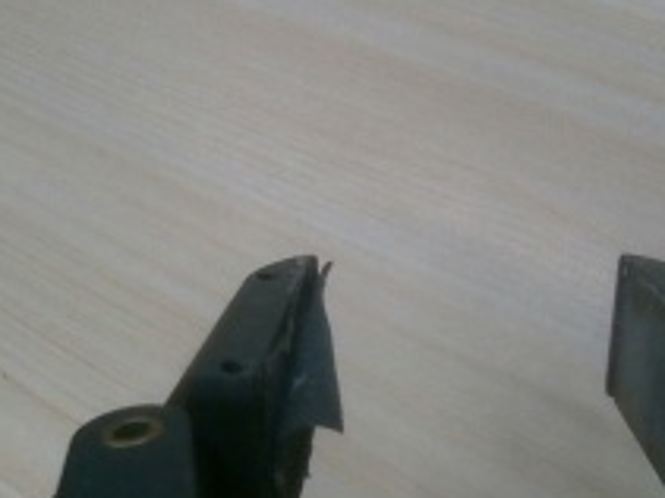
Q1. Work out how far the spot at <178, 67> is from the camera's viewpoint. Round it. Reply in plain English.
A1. It's roughly 8 inches from the lens.

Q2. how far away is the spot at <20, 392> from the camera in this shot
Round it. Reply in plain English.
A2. Looks like 7 inches.

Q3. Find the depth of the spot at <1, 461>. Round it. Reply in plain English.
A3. It's 7 inches away.

